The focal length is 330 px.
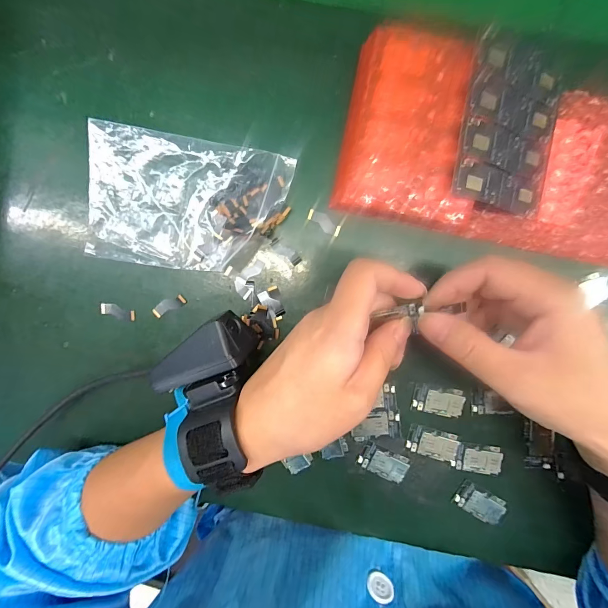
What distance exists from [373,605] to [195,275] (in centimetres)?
26.9

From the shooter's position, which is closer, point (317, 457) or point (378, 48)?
point (378, 48)

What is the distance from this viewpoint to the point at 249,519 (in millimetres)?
303

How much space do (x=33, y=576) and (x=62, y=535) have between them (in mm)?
21

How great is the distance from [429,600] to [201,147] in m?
0.383

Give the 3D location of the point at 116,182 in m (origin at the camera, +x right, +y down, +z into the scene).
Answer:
(-0.140, -0.091, 0.248)

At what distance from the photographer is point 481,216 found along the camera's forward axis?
24.5 cm

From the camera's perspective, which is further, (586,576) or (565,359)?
(586,576)

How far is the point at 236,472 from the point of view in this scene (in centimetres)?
17.8

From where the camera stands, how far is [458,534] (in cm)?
26.7

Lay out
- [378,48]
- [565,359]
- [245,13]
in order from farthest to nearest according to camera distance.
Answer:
[245,13]
[378,48]
[565,359]

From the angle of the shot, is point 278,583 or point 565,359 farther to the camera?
point 278,583

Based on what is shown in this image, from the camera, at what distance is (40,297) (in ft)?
0.863

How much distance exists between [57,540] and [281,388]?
17.4cm

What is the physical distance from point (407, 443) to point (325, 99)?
0.266 m

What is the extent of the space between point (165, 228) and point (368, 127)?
6.41 inches

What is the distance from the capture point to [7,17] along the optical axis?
24.7 centimetres

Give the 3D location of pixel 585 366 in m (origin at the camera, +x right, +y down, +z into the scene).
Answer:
(0.139, 0.031, 0.164)

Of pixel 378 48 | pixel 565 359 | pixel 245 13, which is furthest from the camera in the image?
pixel 245 13

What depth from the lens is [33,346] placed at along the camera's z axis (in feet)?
0.874

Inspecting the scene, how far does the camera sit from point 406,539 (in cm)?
26.8

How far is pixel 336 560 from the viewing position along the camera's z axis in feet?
0.800

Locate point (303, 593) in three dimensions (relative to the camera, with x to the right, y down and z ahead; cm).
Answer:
(0.0, 19.1, 21.9)
